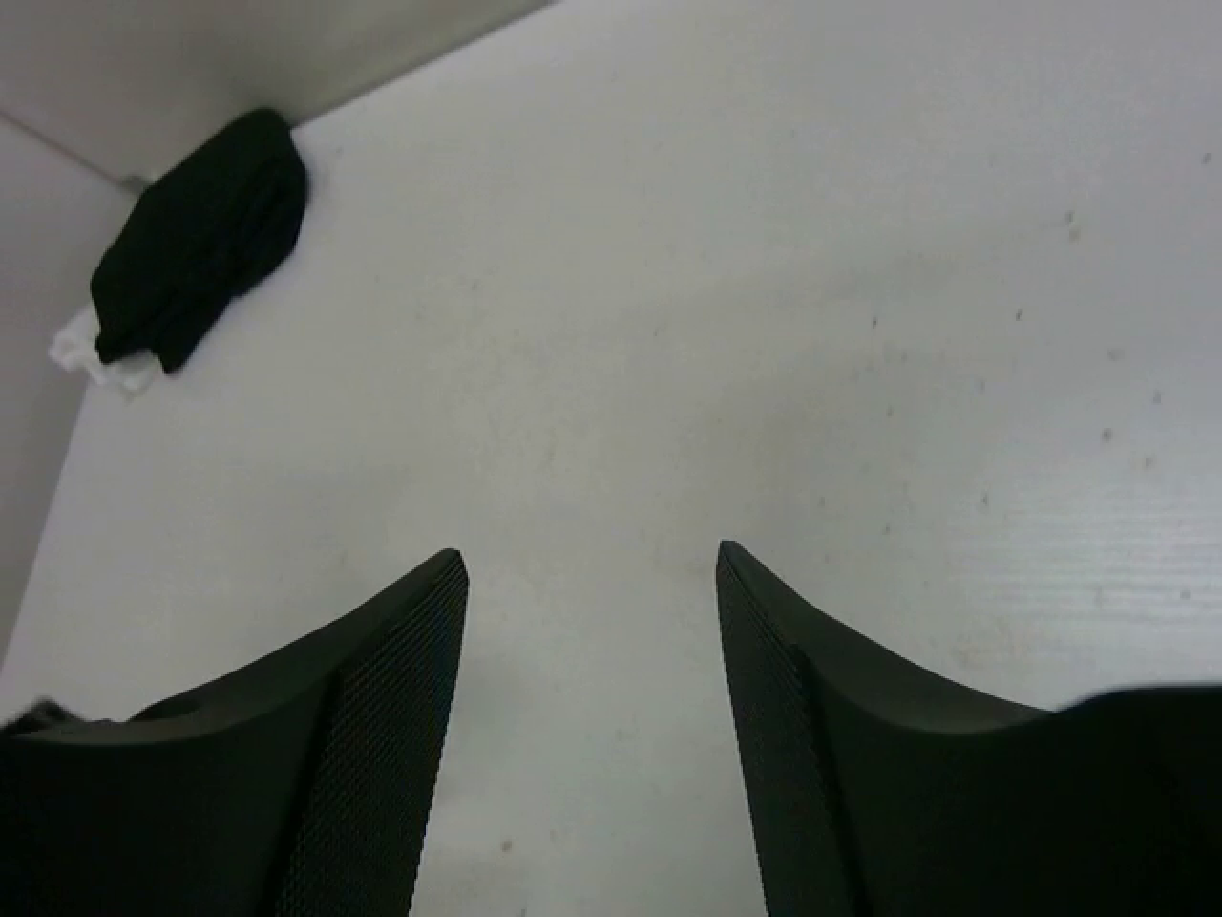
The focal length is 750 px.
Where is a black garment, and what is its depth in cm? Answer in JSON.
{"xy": [201, 239], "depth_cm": 56.5}
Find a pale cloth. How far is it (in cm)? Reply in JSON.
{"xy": [75, 350], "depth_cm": 61.6}
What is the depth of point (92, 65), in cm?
60.9
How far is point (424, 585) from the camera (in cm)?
12.2
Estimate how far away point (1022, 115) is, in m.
0.30
